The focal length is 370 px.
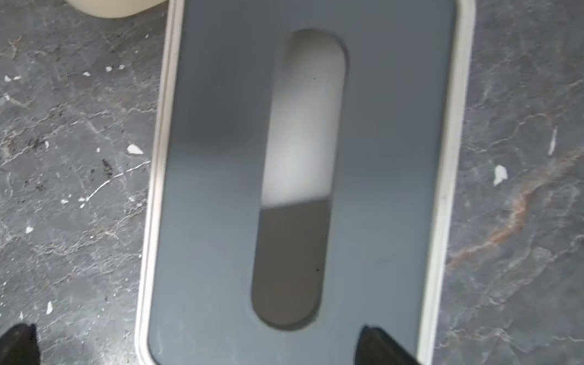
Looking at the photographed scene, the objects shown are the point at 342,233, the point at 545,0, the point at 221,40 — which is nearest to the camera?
the point at 221,40

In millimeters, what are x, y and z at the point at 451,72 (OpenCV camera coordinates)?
(65, -45, 174)

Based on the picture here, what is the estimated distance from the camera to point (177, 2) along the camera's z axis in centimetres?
14.2

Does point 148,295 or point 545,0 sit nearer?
point 148,295

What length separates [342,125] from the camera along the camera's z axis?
16.9cm

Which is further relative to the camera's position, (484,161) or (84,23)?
(484,161)

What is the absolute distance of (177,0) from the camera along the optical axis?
0.467 feet

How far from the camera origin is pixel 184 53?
5.79 inches

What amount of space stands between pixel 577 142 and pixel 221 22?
21.6 cm

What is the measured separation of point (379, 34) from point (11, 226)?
0.720ft

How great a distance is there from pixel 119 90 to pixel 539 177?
24.6cm

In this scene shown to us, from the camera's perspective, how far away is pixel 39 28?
7.01 inches

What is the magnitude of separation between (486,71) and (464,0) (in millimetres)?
76

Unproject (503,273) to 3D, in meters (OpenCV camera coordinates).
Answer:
(0.115, 0.046, 0.254)

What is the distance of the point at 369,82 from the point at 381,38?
0.74 inches

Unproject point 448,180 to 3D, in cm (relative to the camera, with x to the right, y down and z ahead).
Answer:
(6.3, -0.2, 17.9)

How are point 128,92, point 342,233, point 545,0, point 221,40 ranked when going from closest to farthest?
point 221,40 → point 342,233 → point 128,92 → point 545,0

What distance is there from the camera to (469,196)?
0.801ft

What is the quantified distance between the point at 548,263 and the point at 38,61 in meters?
0.314

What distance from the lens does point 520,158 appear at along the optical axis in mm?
247

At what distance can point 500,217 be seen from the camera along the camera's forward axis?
0.249 m

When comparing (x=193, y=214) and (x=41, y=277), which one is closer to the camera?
(x=193, y=214)

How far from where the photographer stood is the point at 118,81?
19.2 cm
